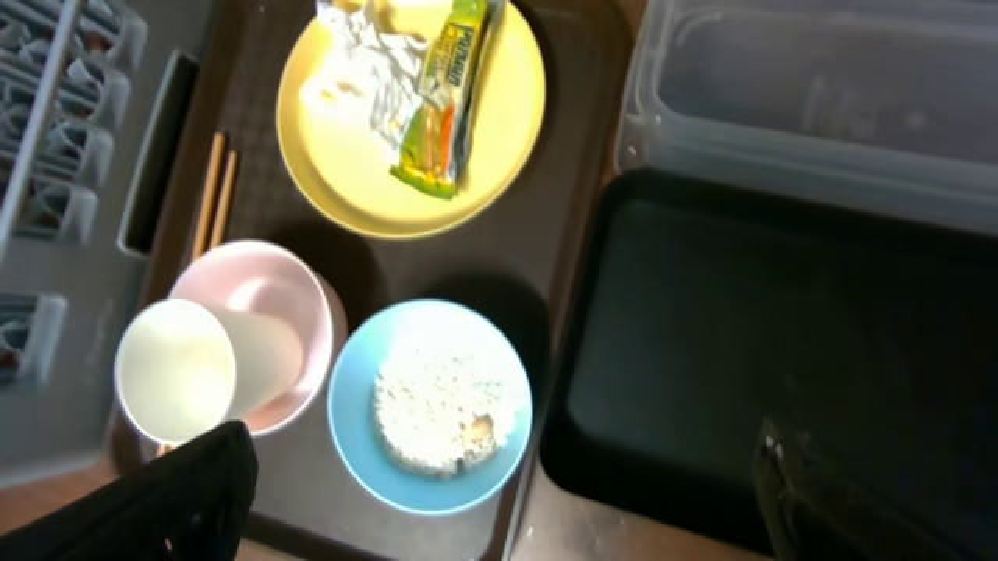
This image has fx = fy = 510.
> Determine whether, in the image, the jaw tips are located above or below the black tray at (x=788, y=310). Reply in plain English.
The jaw tips appear below the black tray at (x=788, y=310) in the image.
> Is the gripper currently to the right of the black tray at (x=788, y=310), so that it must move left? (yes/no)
no
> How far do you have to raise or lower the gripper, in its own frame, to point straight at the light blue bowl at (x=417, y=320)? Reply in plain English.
In the gripper's frame, the vertical correction needed to align with the light blue bowl at (x=417, y=320) is 0.084 meters down.
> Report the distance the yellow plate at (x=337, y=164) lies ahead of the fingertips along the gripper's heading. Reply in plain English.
0.281 meters more.
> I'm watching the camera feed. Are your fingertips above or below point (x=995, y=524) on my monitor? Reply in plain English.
The fingertips appear above point (x=995, y=524) in the image.
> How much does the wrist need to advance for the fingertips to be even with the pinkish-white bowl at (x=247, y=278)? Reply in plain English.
Still 0.228 meters.
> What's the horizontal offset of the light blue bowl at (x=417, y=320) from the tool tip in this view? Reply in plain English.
Around 0.050 meters to the left.
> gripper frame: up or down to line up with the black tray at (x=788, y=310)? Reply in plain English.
In the tool frame, pointing straight at the black tray at (x=788, y=310) requires the gripper to move down.
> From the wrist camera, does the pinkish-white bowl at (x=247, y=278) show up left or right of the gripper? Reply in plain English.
Pretty sure it's left.
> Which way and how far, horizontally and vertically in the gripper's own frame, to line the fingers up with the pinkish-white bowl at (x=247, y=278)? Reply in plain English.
Shift 0.164 meters to the left and 0.066 meters down.
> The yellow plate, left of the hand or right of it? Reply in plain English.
For the yellow plate, it's left.
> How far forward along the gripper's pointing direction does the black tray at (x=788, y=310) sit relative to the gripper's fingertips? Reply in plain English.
About 0.194 meters, forward only.
